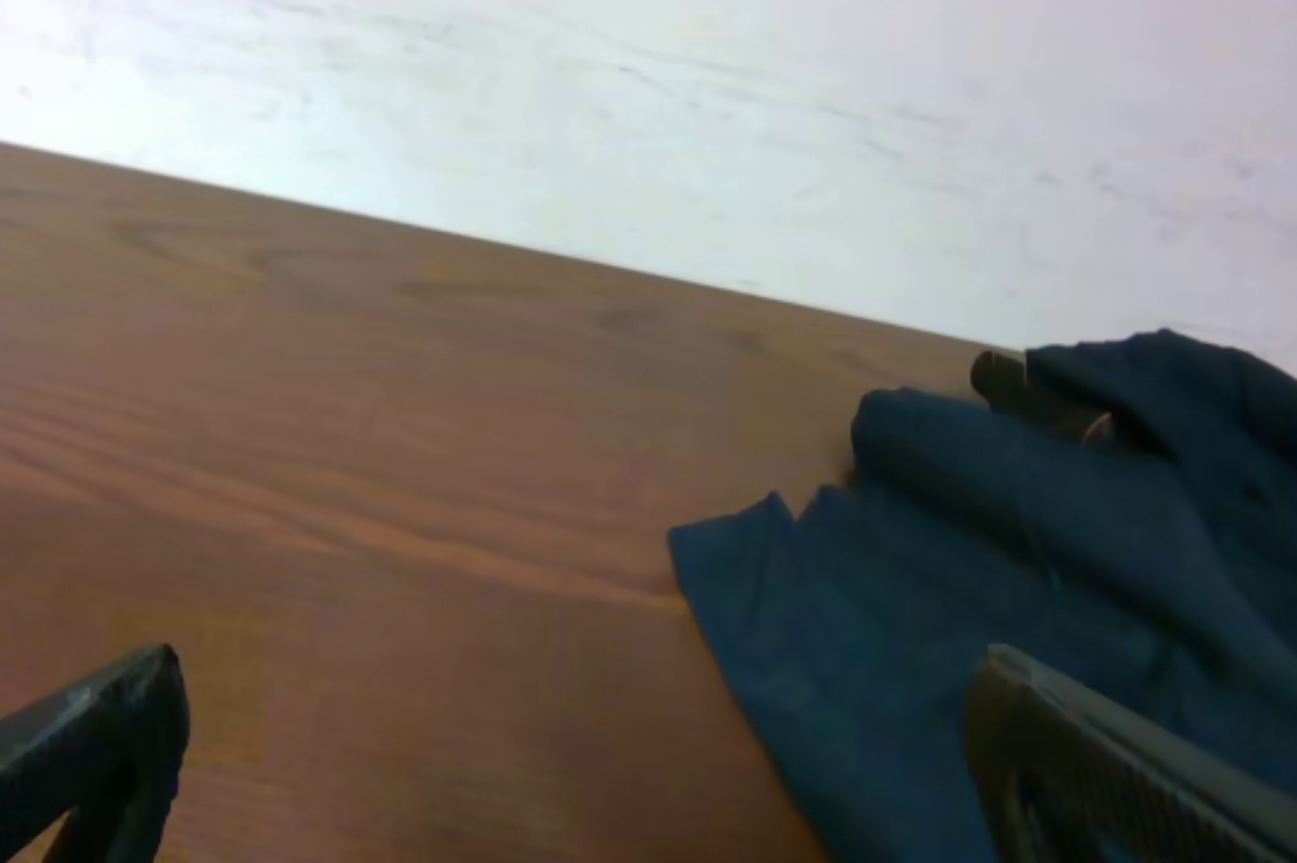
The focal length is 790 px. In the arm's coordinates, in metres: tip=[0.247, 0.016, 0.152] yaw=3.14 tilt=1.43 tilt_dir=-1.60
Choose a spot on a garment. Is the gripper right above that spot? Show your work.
Garment: pixel (1139, 554)
Spot straight below the gripper: below the image
Gap right in the image ~ 0.241 m
Gap up in the image ~ 0.173 m
Image right, in the arm's axes = (cos(yaw), sin(yaw)) = (cos(3.14), sin(3.14)) = (-1.000, 0.002)
Image up, in the arm's axes = (-sin(yaw), cos(yaw)) = (-0.002, -1.000)
Move = gap right * image right + gap up * image up = 0.241 * (-1.000, 0.002) + 0.173 * (-0.002, -1.000) = (-0.241, -0.173) m
New position = tip + move = (0.247, 0.016) + (-0.241, -0.173) = (0.006, -0.157) m
Length of the move = sqrt((-0.241)**2 + (-0.173)**2) = 0.297 m
Lined up (within 0.02 m)? 0.297 >= 0.02, so no
